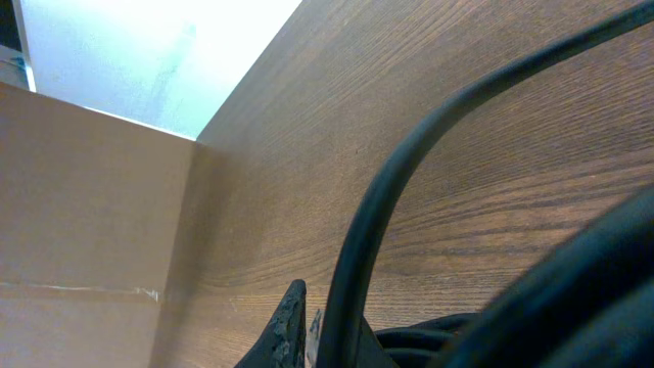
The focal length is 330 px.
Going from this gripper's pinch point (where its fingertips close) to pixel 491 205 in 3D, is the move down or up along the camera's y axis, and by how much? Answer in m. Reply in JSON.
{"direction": "up", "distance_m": 0.022}

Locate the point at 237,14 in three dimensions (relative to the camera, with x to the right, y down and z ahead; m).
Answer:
(-0.142, -0.275, 0.540)

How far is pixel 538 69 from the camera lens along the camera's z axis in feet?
0.592

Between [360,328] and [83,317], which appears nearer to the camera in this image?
[360,328]

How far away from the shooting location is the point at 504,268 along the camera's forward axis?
169 mm

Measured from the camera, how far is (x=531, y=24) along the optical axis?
19.1 cm

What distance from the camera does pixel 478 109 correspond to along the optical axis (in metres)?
0.207

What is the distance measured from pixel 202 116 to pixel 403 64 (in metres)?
0.658

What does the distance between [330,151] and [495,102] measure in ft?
0.552

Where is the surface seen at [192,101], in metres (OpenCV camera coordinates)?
(-0.305, -0.188, 0.767)

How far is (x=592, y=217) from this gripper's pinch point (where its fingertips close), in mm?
129

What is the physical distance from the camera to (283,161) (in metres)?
0.424

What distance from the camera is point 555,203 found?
6.18 inches

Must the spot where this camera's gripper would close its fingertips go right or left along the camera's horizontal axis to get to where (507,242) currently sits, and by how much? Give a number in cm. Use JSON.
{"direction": "right", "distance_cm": 9.5}

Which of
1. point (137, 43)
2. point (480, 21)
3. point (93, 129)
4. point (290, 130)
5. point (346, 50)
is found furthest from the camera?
point (93, 129)

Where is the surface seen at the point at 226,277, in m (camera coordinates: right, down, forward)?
(-0.142, 0.138, 0.480)

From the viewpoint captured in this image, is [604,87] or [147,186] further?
[147,186]

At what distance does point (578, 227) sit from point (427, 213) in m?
0.084

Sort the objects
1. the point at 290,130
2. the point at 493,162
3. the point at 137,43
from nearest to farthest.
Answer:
the point at 493,162 < the point at 290,130 < the point at 137,43

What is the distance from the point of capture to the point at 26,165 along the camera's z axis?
68.5 centimetres

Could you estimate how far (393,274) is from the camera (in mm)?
228

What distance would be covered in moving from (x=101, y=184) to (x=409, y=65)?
76.1cm

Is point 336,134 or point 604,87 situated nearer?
point 604,87

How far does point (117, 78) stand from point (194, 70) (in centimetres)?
17.9

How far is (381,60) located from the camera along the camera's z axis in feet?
0.997

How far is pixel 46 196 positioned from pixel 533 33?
2.859 feet

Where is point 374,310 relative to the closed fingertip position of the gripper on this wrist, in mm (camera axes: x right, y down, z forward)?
(36, 55, 139)
